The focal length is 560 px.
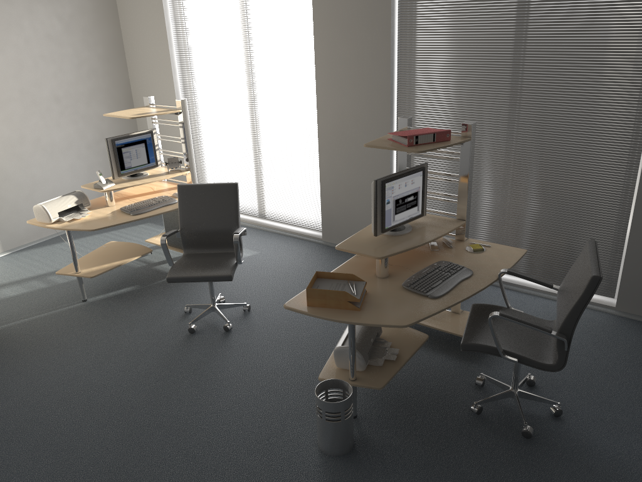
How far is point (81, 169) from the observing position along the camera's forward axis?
6498mm

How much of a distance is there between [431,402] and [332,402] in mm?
833

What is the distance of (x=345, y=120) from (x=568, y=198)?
81.4 inches

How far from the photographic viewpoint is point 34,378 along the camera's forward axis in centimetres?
388

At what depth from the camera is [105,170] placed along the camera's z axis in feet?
22.2

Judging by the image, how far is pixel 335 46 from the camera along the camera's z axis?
16.4 ft

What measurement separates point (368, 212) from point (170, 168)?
6.43 feet

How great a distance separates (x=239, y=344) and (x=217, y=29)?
3.42 metres

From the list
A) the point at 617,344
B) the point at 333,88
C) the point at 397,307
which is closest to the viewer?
the point at 397,307

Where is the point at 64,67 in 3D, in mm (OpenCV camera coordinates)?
(-2816, -1901, 6097)

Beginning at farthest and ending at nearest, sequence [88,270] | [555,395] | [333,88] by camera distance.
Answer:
[333,88]
[88,270]
[555,395]

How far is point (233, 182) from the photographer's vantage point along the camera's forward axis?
441 cm

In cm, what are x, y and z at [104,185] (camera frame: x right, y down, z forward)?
(-193, -49, 496)

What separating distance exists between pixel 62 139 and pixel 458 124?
14.3 ft

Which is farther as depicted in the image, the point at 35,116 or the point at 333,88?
the point at 35,116

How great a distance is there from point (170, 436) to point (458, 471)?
166 centimetres

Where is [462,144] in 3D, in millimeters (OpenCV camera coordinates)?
(942, -641, 3704)

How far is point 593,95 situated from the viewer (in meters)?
3.99

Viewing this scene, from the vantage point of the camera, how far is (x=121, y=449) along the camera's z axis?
10.6 feet

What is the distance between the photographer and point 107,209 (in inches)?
193

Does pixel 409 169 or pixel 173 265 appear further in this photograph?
pixel 173 265

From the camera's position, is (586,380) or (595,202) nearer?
(586,380)

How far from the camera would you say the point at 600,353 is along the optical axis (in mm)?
3889
